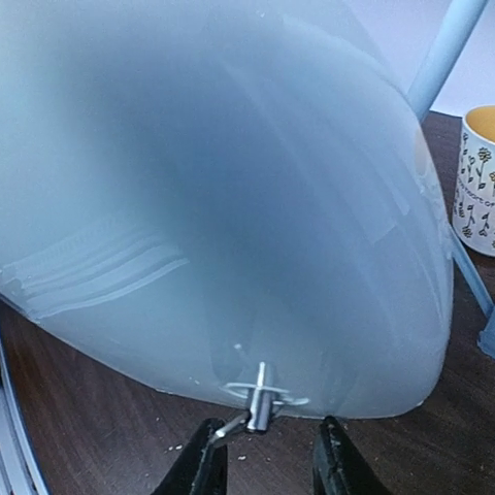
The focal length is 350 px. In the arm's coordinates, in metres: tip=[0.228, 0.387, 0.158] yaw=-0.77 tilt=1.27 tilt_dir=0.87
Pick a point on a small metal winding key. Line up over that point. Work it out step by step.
Small metal winding key: pixel (259, 396)
Going straight down, the gripper lands at: (269, 432)
Error right in the picture ≈ 0.005 m, after correcting for the viewing angle (in raw pixels, the point is left of the landing spot)
Error up in the picture ≈ -0.001 m
Picture right, in the arm's axes = (cos(yaw), sin(yaw)) = (cos(-0.77), sin(-0.77)) = (0.718, -0.696)
Picture up, in the arm's axes = (-sin(yaw), cos(yaw)) = (0.696, 0.718)
Move = error right × picture right + error up × picture up = 0.005 × (0.718, -0.696) + (-0.001) × (0.696, 0.718) = (0.003, -0.004) m
New position = tip + move = (0.228, 0.387) + (0.003, -0.004) = (0.231, 0.383) m
Length of the move = √(0.003² + (-0.004)²) = 0.005 m
Lined up already (within 0.02 m)? 0.005 < 0.02, so yes
